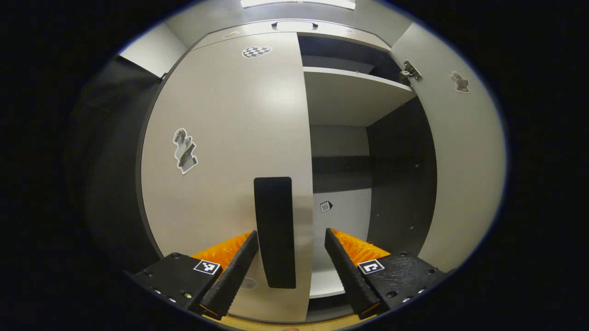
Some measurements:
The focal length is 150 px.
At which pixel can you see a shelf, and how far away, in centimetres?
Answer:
354,94, 24.6 cm
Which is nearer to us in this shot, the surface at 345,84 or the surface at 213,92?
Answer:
The surface at 213,92 is nearer the lens.
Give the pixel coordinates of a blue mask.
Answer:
I can't find the blue mask in this picture.
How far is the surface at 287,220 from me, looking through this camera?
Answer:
11.2 cm from the camera.
